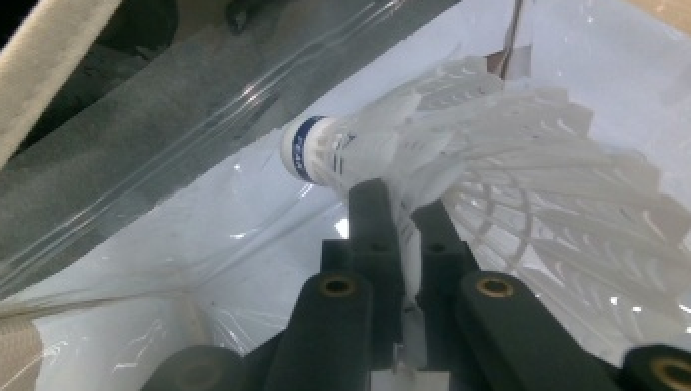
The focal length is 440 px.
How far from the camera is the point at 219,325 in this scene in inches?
9.93

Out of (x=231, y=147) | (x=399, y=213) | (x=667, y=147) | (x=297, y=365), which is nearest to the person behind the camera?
(x=297, y=365)

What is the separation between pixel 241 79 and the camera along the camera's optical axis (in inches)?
13.16

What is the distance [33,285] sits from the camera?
30.2cm

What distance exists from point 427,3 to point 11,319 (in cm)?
32.7

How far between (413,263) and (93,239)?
0.291 metres

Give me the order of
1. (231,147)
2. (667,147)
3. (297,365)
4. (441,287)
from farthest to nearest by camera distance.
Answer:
1. (231,147)
2. (667,147)
3. (441,287)
4. (297,365)

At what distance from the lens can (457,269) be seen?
8.0 cm

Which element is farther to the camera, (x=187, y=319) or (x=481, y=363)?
(x=187, y=319)

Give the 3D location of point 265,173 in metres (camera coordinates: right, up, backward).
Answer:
(-0.054, 0.015, -0.296)

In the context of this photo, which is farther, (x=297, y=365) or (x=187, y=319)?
(x=187, y=319)

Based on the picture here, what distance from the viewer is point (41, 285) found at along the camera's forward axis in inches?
11.83

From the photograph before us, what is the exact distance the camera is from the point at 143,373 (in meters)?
0.245

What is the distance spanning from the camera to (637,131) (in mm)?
259

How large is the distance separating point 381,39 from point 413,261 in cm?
28.1

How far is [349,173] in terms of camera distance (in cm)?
14.9

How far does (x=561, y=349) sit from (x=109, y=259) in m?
0.303

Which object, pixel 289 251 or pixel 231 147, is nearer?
pixel 289 251

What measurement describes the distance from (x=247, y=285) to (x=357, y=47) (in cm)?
19.6

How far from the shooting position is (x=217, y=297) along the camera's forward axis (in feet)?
0.860

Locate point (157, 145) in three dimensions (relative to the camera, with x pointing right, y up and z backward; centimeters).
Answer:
(-14.2, 3.8, -32.9)

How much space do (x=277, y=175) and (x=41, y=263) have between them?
0.180 meters

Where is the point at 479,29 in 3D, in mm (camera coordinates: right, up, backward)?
(100, 123, -318)
